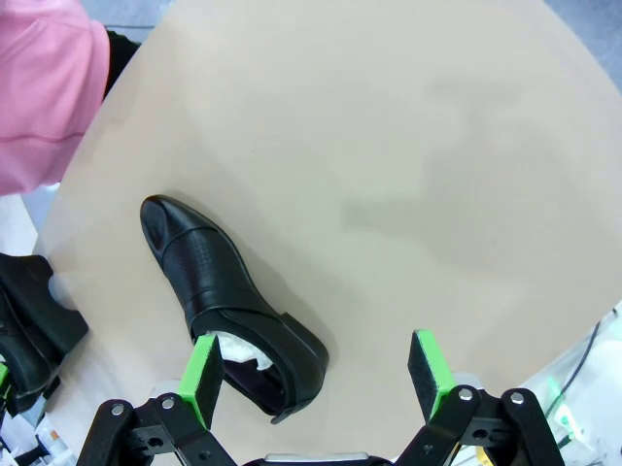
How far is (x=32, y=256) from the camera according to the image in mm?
460

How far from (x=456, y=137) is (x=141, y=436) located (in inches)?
12.39

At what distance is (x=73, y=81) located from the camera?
0.45 meters

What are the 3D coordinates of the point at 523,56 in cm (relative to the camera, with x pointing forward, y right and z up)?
(25.7, 19.9, 17.2)

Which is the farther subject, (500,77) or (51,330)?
(51,330)

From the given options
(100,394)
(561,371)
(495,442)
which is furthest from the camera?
(100,394)

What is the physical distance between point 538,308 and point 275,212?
28.5 centimetres

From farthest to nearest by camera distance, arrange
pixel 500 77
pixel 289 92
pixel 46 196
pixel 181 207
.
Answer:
pixel 46 196 → pixel 181 207 → pixel 289 92 → pixel 500 77

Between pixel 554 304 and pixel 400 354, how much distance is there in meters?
0.17

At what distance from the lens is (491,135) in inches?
11.12

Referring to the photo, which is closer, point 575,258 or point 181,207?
point 575,258

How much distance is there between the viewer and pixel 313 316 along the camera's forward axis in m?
0.36

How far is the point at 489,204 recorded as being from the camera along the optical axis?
0.29 metres

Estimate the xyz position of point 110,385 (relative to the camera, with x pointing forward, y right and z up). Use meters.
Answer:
(0.499, -0.343, -0.248)

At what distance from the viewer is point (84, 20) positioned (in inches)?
16.95

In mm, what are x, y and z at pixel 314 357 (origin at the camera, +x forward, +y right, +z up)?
(322, 3, -111)

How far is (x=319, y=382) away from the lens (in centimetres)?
31.5

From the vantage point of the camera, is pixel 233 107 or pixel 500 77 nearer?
pixel 500 77

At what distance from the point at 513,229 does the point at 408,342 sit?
6.00 inches

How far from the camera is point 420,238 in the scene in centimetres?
31.9

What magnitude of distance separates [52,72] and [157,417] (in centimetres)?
58.3

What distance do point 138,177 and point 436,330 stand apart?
0.39 metres

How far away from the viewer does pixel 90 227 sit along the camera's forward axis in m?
0.44
